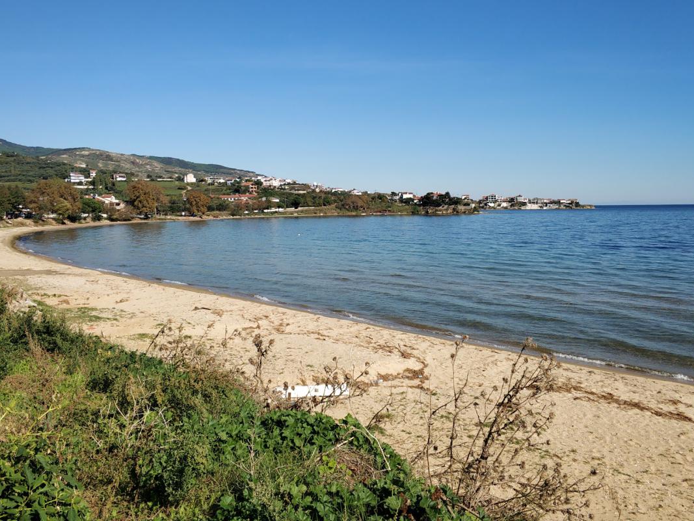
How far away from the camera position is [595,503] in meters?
6.60

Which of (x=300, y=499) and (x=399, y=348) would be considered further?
(x=399, y=348)

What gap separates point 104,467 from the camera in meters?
4.74

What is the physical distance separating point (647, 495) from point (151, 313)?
15.2 m

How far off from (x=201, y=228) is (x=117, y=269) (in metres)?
47.8

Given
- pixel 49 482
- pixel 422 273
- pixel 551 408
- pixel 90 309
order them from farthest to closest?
pixel 422 273 > pixel 90 309 > pixel 551 408 > pixel 49 482

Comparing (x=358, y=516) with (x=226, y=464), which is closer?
(x=358, y=516)

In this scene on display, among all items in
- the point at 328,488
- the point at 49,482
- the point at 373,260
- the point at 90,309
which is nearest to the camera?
the point at 49,482

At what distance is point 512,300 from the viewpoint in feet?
69.7

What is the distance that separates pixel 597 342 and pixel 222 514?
14.9 m

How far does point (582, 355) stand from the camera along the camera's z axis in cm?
1428

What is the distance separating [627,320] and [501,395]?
35.7 ft

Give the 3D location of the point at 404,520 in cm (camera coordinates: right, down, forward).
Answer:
(48, 216, 375)

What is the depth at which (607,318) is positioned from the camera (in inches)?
714

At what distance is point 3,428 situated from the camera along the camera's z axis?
515cm

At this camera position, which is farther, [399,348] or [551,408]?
[399,348]

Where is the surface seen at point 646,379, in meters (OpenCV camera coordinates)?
(8.19, 3.25, 12.35)

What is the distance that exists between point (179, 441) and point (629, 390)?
1103 centimetres

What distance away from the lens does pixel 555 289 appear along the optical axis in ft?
78.5

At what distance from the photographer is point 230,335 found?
548 inches

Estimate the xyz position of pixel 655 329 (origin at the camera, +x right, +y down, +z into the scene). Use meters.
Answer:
(11.35, 2.56, 16.66)

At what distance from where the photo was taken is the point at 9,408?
12.7ft

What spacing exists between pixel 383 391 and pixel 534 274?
21.9 meters
